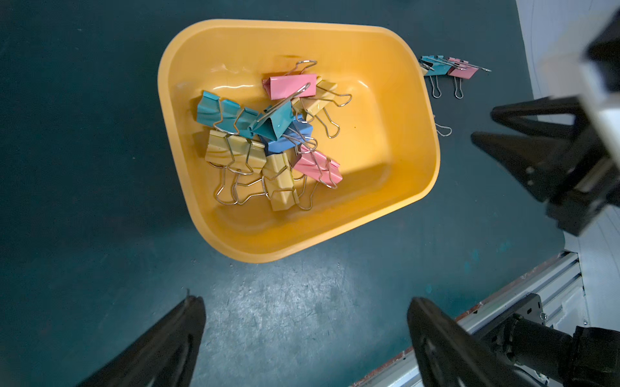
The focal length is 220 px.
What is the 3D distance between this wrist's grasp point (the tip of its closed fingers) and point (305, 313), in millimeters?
148

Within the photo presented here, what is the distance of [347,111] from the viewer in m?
0.260

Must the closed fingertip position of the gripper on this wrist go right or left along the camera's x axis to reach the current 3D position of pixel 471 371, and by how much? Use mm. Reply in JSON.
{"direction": "right", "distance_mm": 46}

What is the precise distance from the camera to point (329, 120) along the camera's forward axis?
249mm

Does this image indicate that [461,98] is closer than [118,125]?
No

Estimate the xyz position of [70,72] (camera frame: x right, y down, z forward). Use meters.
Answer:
(-0.183, -0.084, 0.166)

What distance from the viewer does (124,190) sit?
0.572 feet

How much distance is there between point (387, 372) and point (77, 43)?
16.72 inches

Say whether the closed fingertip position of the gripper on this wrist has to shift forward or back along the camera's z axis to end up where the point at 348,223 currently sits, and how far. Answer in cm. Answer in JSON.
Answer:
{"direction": "forward", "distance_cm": 8.0}

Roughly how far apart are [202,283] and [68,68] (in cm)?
19.0

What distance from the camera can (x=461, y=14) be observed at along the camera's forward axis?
37.1 centimetres

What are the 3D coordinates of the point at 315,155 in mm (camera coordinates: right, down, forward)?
(8, -32, 227)

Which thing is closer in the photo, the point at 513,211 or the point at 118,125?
the point at 118,125

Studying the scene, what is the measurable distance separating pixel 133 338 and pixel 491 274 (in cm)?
46.9

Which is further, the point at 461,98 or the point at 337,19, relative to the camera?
the point at 461,98

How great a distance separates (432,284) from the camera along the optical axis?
0.971ft

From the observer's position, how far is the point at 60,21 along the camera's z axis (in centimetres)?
16.7

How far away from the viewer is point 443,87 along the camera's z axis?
13.32 inches

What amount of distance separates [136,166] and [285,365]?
0.721 feet

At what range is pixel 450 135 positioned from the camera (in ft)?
1.101

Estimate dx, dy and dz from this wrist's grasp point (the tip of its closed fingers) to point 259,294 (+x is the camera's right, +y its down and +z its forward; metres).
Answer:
(-0.046, 0.045, 0.114)

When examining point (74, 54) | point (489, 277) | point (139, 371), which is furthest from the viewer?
point (489, 277)

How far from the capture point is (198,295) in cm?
18.9

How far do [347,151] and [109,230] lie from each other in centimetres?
23.1

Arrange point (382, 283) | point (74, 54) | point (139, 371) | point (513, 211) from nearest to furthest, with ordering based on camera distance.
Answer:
point (139, 371) < point (74, 54) < point (382, 283) < point (513, 211)

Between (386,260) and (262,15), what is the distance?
29.8 centimetres

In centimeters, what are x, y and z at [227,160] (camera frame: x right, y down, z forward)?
(-7.0, -2.3, 19.0)
